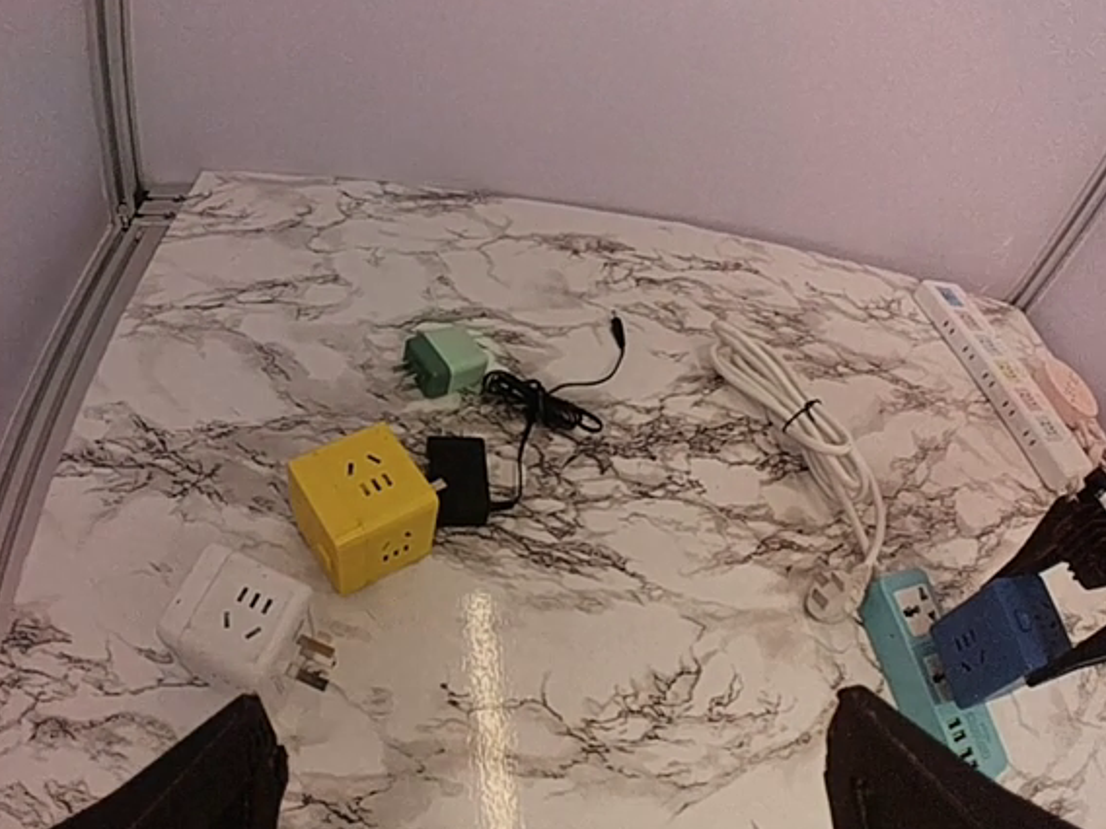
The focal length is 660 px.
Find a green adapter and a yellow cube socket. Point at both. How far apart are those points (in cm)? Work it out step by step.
Green adapter: at (444, 359), depth ≈ 43.1 cm
Yellow cube socket: at (363, 499), depth ≈ 31.2 cm
Gap across the image ≈ 7.8 cm
Depth gap = 43.1 - 31.2 = 11.9 cm
Total distance = √(gap across the image² + depth gap²) = √(7.8² + 11.9²) = 14.2 cm
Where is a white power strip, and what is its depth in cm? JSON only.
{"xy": [990, 362], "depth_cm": 62.3}
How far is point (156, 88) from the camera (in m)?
0.49
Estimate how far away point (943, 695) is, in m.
0.33
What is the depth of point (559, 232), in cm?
61.8
